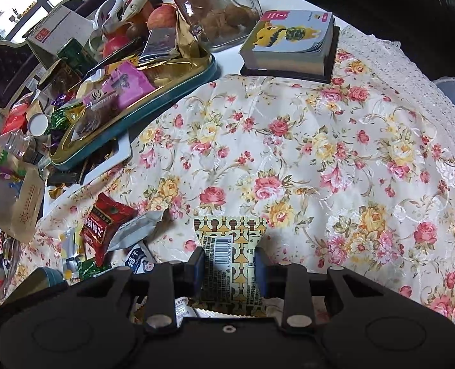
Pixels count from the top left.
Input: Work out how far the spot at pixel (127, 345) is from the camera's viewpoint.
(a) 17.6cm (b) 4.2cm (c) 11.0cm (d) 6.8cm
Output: (b) 4.2cm
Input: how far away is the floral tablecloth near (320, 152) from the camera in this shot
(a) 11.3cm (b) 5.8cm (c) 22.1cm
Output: (c) 22.1cm
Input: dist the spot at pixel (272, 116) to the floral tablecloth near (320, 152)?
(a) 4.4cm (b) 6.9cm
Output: (b) 6.9cm
